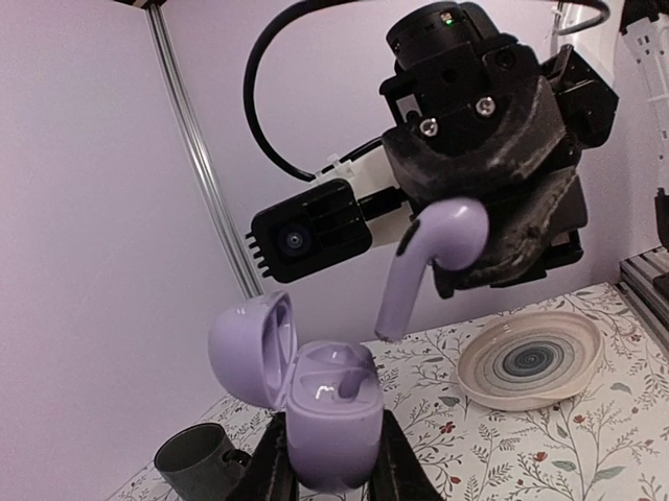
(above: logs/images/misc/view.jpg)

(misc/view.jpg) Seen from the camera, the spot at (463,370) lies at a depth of 16.0 inches.
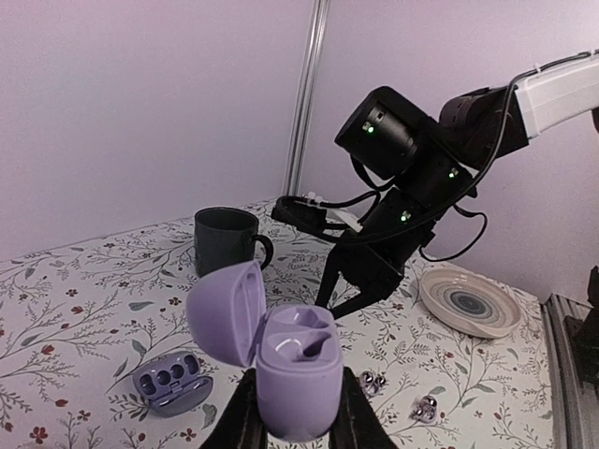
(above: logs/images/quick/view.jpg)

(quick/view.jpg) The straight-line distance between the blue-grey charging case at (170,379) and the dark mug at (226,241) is 7.8 inches.
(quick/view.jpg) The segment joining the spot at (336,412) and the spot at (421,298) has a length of 18.2 inches.
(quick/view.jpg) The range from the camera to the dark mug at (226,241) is 15.8 inches.
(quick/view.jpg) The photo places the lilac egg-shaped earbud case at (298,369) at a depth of 2.4 inches.
